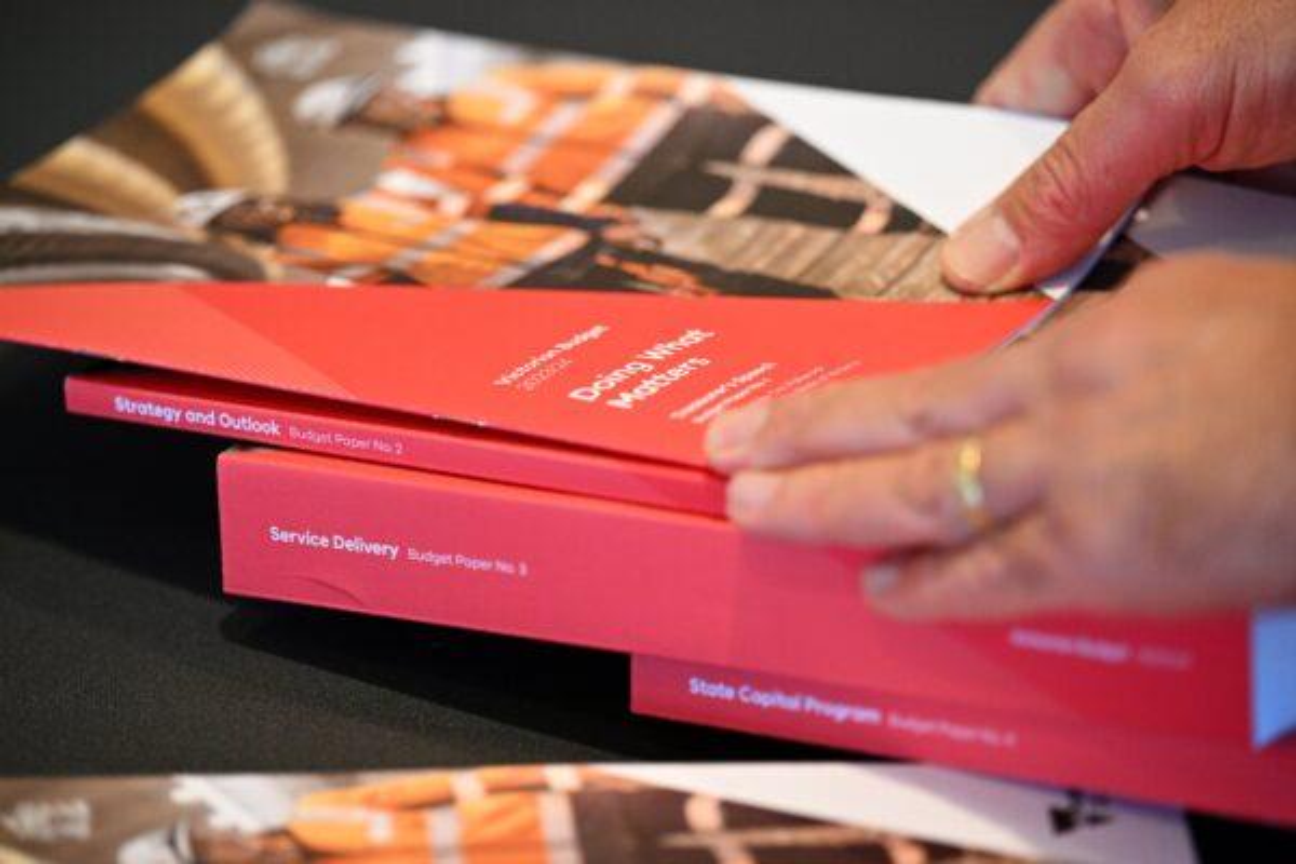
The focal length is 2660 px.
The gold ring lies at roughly 0.581 m from the camera.
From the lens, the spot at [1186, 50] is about 0.749 m away.
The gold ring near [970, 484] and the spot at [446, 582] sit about 0.144 m from each other.
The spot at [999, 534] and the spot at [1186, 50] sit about 0.223 m from each other.
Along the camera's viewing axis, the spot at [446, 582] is 0.656 m out.
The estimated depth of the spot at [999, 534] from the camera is 0.584 m.
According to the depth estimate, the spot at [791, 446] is 0.616 m from the camera.
